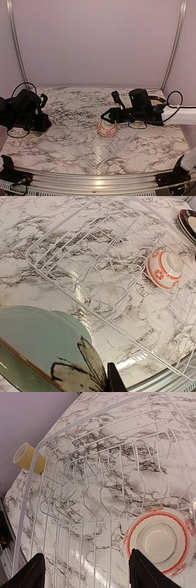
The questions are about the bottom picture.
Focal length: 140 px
To grasp the small red-patterned white bowl at pixel (159, 539), the jaws have to slide right.
With the gripper as reference, the dish rack at pixel (92, 494) sits to the right.
Projected onto the approach axis, the distance from the fingertips to the dish rack at pixel (92, 494) comes to 222 mm.
Looking down the gripper's axis, the fingertips are behind the small red-patterned white bowl at pixel (159, 539) by 35 mm.
